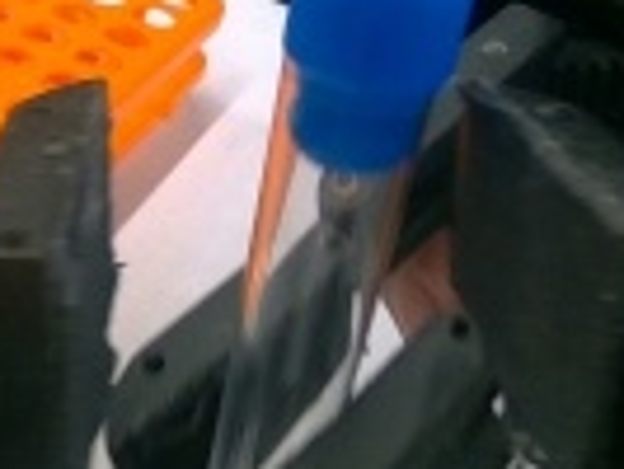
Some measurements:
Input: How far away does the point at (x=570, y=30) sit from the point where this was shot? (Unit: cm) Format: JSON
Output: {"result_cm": 14.9}
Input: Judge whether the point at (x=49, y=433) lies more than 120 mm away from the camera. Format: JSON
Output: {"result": false}
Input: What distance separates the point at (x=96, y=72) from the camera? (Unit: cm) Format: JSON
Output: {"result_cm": 33.9}
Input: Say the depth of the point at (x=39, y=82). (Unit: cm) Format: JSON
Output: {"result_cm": 32.6}
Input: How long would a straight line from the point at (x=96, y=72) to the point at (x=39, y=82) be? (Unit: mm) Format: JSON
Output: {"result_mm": 21}
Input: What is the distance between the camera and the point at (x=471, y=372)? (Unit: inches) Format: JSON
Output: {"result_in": 4.5}
